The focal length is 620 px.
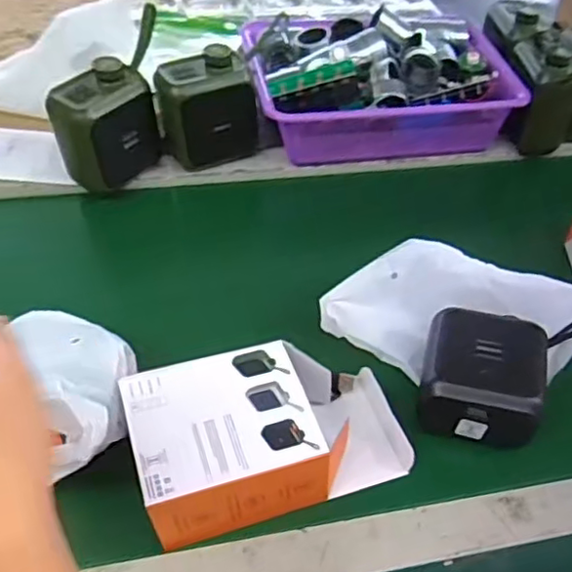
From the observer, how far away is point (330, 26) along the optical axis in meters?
0.70

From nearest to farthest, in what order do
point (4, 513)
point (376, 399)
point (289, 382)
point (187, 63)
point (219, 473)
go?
point (4, 513) → point (219, 473) → point (289, 382) → point (376, 399) → point (187, 63)

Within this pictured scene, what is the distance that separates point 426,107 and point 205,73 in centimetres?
21.9

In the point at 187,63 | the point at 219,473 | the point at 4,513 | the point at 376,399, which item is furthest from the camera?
the point at 187,63

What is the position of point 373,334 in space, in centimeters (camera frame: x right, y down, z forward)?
(7.1, 4.1, 48.8)

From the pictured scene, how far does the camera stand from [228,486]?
1.174ft

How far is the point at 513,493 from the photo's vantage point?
0.39m

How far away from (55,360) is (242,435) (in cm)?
13.0

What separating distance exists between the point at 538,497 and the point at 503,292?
16.5cm

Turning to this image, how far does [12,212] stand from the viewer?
2.282 feet

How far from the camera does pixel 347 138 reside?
0.67m

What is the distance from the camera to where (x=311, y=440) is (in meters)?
0.37

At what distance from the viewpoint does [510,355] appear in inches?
16.58

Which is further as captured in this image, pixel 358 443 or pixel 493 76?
pixel 493 76

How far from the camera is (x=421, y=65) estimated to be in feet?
2.17

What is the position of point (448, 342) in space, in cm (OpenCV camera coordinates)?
(11.9, 4.3, 43.8)

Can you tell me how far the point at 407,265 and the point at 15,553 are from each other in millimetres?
351

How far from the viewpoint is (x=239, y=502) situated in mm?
369

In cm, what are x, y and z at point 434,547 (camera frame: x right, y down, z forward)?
(9.6, 16.9, 36.8)

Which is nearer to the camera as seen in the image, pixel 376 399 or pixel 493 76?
pixel 376 399

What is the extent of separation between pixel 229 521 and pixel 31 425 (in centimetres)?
16.0

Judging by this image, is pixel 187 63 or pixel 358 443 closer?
pixel 358 443

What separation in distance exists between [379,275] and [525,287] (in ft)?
0.38
